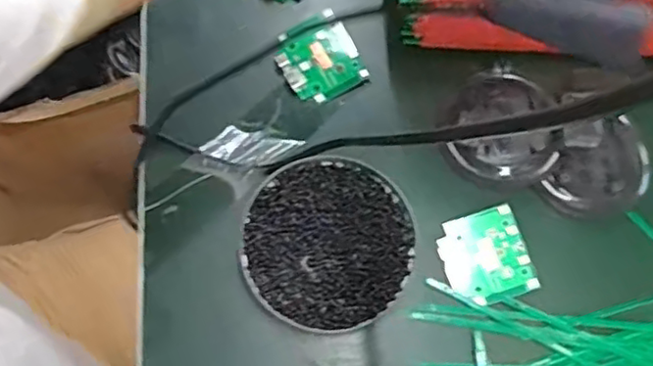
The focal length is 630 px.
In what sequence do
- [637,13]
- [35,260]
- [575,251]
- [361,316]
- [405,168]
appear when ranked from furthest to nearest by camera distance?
[35,260] → [575,251] → [405,168] → [361,316] → [637,13]

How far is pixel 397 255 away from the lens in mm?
406

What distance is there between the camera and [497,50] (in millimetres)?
460

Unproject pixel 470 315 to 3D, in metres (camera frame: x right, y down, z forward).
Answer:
(0.094, 0.087, 0.414)

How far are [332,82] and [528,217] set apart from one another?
232 millimetres

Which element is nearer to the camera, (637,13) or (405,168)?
(637,13)

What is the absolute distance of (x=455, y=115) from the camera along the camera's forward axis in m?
0.45

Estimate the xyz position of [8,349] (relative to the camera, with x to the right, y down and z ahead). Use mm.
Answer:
(-158, 83, 313)

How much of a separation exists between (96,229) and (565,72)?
0.47m

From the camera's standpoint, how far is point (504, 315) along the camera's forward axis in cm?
41.4

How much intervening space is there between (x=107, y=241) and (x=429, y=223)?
353 mm

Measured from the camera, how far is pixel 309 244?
0.41 meters

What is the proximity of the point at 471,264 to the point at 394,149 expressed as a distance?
94 mm

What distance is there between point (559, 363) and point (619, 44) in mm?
224

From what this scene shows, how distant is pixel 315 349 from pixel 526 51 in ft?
0.85

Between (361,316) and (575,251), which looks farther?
(575,251)

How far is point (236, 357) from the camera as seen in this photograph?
40.8 centimetres

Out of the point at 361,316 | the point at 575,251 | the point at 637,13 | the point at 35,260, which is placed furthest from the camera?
the point at 35,260

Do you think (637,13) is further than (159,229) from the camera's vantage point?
No

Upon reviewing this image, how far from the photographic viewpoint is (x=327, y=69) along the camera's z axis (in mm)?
459

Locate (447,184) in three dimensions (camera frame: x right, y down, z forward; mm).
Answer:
(84, 1, 438)

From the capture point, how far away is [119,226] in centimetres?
64.7

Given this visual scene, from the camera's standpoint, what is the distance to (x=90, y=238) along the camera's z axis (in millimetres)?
641
